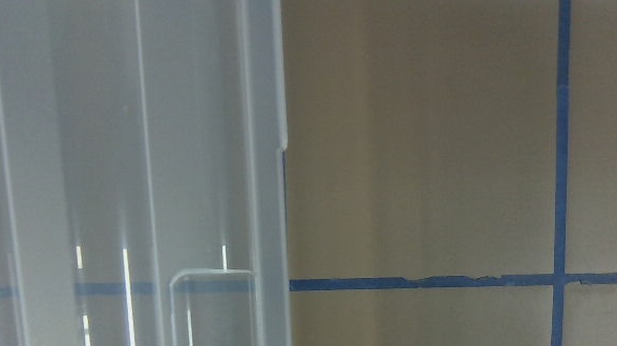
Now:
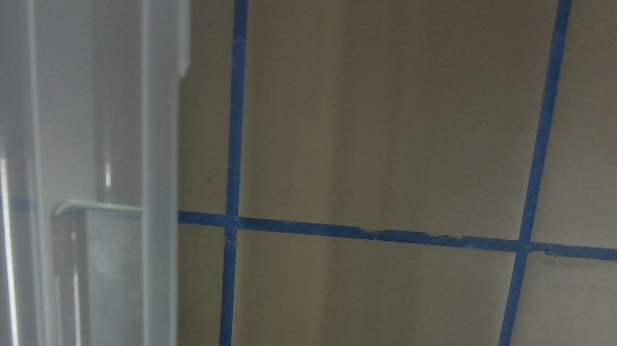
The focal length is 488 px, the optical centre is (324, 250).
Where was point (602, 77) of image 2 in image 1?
[607, 118]
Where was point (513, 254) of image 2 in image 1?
[551, 287]
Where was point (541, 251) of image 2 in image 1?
[577, 281]
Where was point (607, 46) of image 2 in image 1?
[606, 91]
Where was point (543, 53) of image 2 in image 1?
[550, 103]
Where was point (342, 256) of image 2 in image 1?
[390, 306]
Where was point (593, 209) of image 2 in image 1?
out of view
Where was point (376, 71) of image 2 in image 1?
[404, 134]
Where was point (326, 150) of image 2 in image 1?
[366, 209]
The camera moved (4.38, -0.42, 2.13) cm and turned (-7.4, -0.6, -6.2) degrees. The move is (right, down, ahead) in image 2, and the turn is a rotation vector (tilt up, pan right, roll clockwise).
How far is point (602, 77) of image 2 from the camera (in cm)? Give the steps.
Same point in image 1: (607, 118)
Lens distortion: small
Without the rotation = (607, 118) rotated by (7.4, 0.6, 6.2) degrees = (642, 80)
Parallax in x = 642 − 602 = 40 px
Pixels from centre = 642 − 324 = 318 px
Depth = (focal length × move right − pixels from centre × move ahead) / parallax = (488 × 4.38 − 318 × 2.13) / 40 = (2137.44 − 677.34) / 40 = 1460.1 / 40 = 36.5 cm
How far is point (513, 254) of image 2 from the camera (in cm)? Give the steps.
Same point in image 1: (551, 287)
Lens distortion: small
Without the rotation = (551, 287) rotated by (7.4, 0.6, 6.2) degrees = (554, 249)
Parallax in x = 554 − 513 = 41 px
Pixels from centre = 554 − 324 = 230 px
Depth = (focal length × move right − pixels from centre × move ahead) / parallax = (488 × 4.38 − 230 × 2.13) / 41 = (2137.44 − 489.9) / 41 = 1647.54 / 41 = 40.2 cm
